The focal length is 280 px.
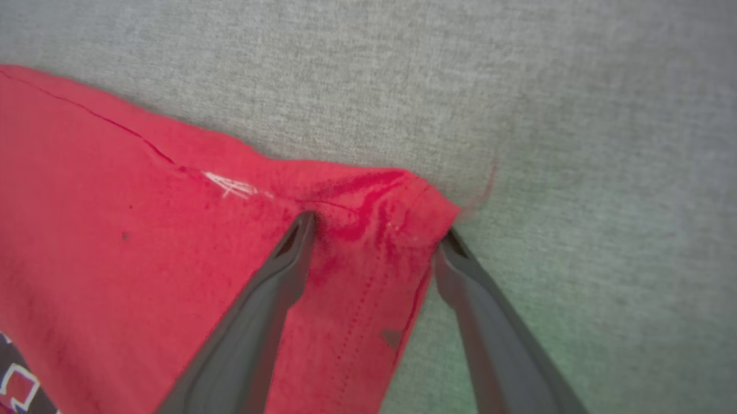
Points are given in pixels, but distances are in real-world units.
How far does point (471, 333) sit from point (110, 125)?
0.514 ft

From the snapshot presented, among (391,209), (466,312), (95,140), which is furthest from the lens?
(95,140)

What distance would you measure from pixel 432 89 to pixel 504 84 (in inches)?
0.89

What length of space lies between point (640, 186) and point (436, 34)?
3.16 inches

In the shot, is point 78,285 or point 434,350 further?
point 78,285

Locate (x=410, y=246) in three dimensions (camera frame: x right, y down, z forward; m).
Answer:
(0.014, 0.014, 0.094)

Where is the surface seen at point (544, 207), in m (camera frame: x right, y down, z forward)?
(0.056, 0.001, 0.088)

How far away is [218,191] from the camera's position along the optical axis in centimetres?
10.6

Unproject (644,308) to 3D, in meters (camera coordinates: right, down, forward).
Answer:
(0.088, 0.033, 0.085)

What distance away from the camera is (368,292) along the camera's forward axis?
9.9 cm

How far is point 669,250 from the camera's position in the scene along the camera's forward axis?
0.08 m

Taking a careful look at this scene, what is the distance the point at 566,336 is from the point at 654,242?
4.0cm

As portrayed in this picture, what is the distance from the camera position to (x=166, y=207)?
4.34 inches

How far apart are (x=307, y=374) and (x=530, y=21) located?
0.479 ft

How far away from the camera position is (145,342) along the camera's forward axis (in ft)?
0.38

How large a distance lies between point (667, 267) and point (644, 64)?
64 mm

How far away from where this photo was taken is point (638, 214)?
0.08m

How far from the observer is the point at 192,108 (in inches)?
4.29

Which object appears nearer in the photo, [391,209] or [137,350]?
[391,209]

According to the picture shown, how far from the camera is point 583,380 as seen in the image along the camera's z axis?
89 millimetres

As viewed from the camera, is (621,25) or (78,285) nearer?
(621,25)

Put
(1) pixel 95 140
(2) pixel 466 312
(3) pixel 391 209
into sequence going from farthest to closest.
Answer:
(1) pixel 95 140
(3) pixel 391 209
(2) pixel 466 312

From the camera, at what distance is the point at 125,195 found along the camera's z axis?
0.372 feet
